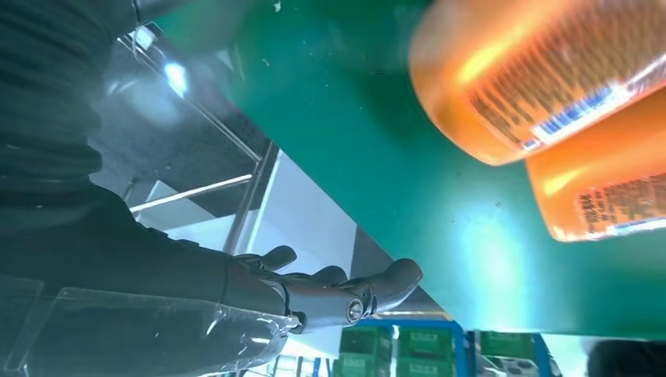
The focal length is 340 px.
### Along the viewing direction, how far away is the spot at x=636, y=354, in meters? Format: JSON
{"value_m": 0.565}

